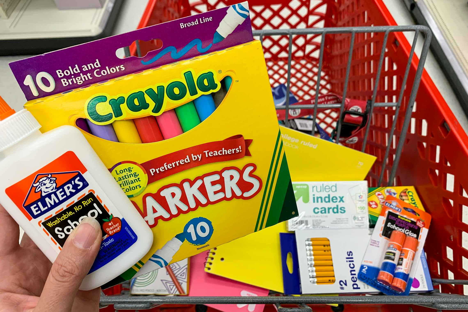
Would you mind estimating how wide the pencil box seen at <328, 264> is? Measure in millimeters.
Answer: 85 mm
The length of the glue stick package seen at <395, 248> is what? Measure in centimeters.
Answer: 12.7 cm
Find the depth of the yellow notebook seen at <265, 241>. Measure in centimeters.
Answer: 54.9 cm
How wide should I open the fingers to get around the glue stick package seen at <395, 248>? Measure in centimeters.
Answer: 7.3 cm
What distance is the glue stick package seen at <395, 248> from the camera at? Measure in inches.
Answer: 19.7 in
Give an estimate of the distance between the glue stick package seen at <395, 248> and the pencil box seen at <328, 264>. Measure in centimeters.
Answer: 9.2 cm
